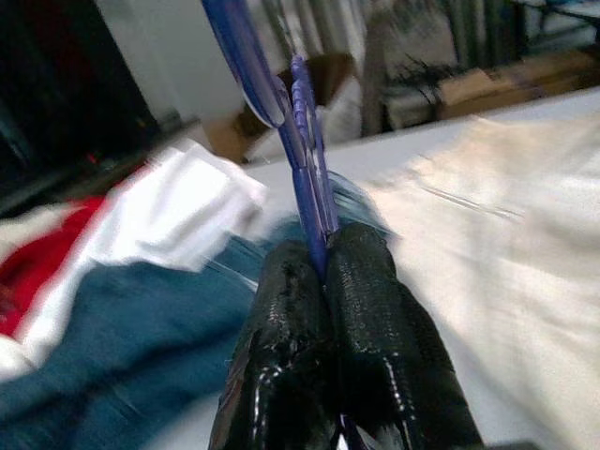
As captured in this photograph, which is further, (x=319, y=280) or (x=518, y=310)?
(x=518, y=310)

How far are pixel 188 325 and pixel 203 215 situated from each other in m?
0.239

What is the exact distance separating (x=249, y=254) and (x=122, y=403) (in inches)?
6.17

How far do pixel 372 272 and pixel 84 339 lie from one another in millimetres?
245

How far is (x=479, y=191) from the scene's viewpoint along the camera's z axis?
37.1cm

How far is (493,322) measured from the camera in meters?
0.237

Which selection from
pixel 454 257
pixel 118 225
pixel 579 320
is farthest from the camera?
pixel 118 225

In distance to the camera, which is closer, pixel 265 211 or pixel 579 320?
pixel 579 320

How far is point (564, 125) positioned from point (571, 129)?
1.8 cm

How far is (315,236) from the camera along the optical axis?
85 mm

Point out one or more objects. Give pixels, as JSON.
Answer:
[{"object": "purple bar", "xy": [306, 140]}]

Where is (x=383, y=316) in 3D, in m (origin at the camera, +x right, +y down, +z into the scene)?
(0.014, 0.015, 0.061)

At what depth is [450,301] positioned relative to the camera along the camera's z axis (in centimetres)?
26.4

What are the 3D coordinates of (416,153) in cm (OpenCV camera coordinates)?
(15.4, -9.1, 49.9)

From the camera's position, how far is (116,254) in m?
0.393

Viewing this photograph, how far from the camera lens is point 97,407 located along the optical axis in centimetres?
23.4

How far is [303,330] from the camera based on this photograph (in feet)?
0.198

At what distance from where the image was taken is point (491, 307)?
24.6cm
